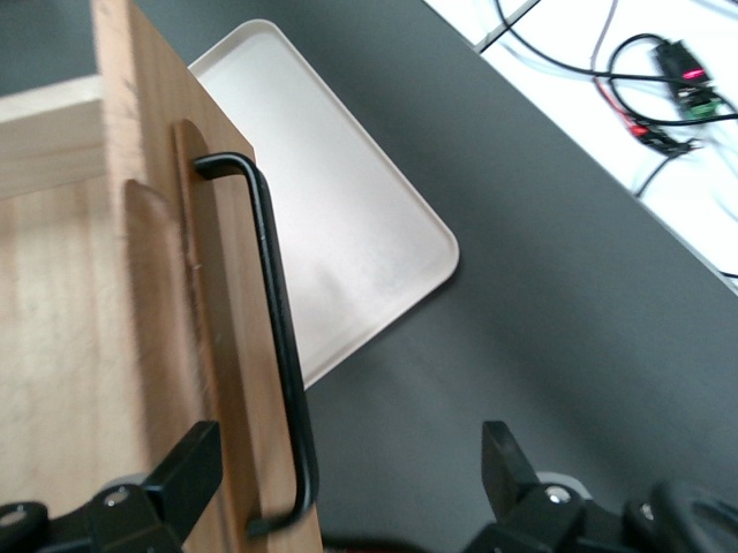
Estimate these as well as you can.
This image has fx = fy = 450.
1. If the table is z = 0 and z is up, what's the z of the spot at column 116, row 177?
12.7 inches
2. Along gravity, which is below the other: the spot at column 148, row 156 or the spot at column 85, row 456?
The spot at column 85, row 456
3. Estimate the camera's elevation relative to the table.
17.9 inches
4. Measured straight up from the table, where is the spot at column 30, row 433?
9.1 inches
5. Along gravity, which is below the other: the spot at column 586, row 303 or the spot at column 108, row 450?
The spot at column 586, row 303
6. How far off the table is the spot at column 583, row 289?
0.0 inches
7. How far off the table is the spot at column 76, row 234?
9.1 inches
